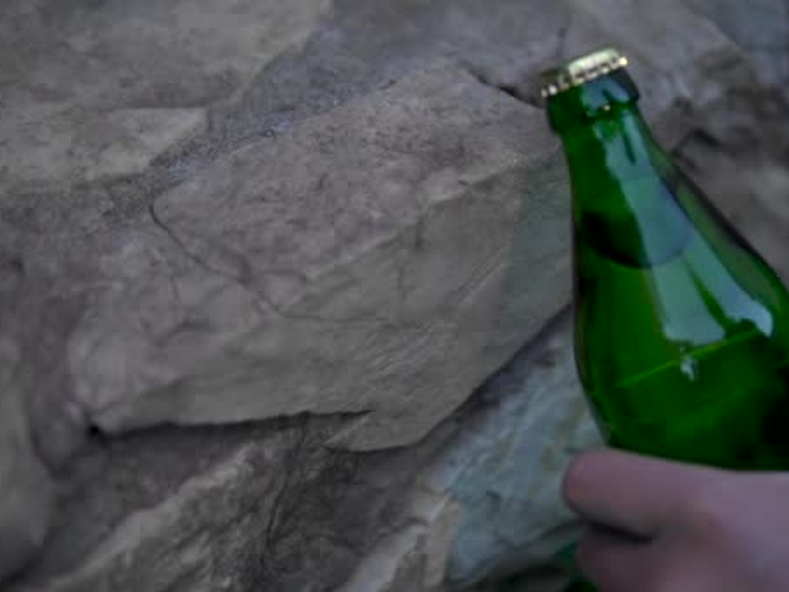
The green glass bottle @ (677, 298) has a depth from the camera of 54.7 cm.
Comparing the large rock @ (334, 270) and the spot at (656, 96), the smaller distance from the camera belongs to the large rock @ (334, 270).
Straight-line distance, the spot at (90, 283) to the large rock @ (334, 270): 8.6 cm.
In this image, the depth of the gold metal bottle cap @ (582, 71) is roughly 54.4 cm.
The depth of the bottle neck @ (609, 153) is 55.4 cm.
